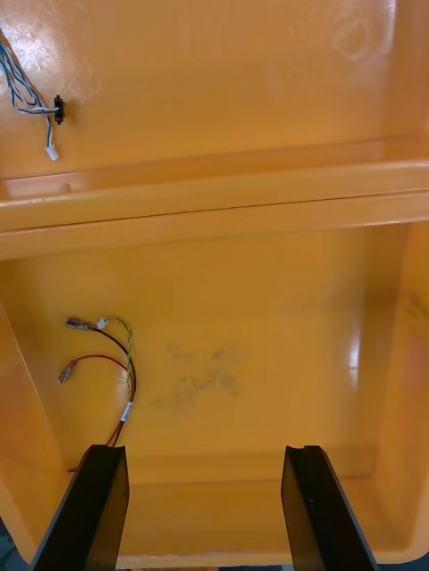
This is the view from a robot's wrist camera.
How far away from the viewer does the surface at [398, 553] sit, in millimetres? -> Around 283 mm.
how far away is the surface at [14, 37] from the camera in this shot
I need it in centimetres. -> The depth is 20 cm.
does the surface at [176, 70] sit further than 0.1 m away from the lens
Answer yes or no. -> yes
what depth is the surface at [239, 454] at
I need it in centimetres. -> About 33 cm.
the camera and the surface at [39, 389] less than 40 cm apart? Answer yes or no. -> yes
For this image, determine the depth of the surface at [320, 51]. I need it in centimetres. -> 20 cm from the camera.
